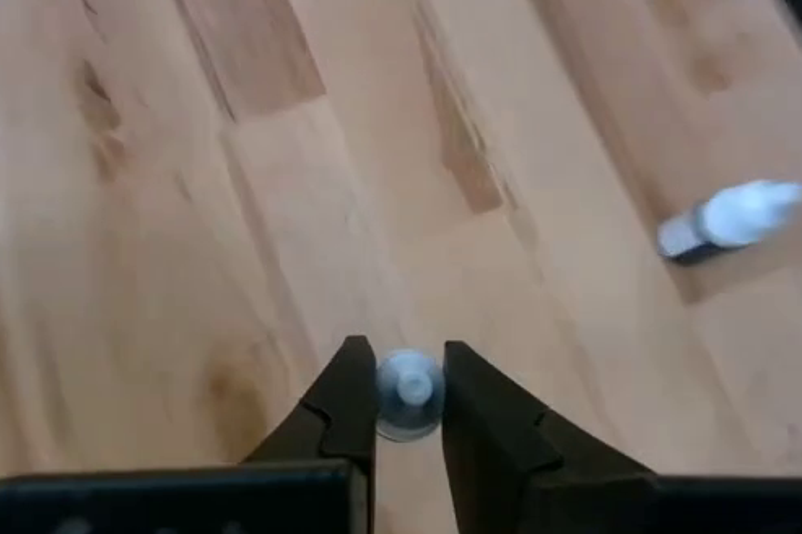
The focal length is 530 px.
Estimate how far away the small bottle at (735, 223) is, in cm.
15.9
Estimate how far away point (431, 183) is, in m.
0.189
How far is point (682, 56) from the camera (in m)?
0.201
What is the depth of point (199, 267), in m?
0.182
